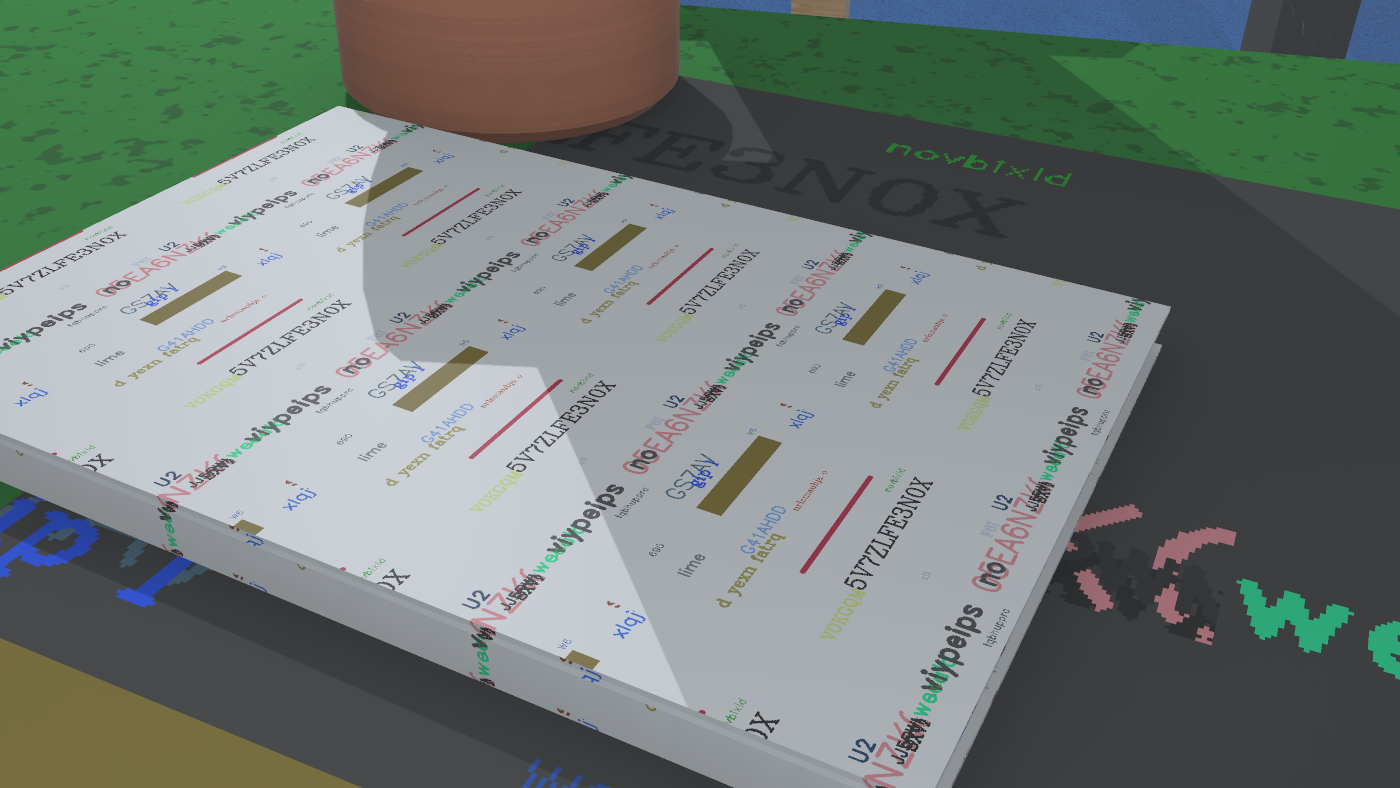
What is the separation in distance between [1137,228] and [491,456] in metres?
0.161

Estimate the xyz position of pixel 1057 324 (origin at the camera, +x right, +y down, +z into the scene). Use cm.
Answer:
(6.3, -1.2, 24.6)

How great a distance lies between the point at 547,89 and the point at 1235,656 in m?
0.200

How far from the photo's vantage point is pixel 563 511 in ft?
0.649

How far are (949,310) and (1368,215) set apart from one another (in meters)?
0.121

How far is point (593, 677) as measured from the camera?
172 millimetres

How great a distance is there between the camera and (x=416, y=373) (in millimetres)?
227

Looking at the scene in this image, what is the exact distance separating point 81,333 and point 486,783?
0.118m

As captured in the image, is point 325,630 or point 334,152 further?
point 334,152

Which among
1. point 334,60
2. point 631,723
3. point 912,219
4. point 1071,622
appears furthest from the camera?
point 334,60

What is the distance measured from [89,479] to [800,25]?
26.6 cm

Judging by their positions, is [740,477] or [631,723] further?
[740,477]

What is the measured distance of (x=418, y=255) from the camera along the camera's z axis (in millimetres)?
262

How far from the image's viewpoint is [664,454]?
0.689 ft

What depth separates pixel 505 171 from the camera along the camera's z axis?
0.295 metres

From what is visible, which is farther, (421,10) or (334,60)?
(334,60)

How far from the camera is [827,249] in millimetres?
268

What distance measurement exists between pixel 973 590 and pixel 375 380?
0.101 m

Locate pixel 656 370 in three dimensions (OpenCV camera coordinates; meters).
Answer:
(-0.007, -0.004, 0.230)

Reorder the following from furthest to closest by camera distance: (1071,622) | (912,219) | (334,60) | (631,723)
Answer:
(334,60) → (912,219) → (1071,622) → (631,723)

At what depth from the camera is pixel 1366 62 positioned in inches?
15.50

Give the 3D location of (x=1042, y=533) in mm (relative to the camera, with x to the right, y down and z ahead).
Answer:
(48, 20, 196)

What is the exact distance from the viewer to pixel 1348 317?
269mm
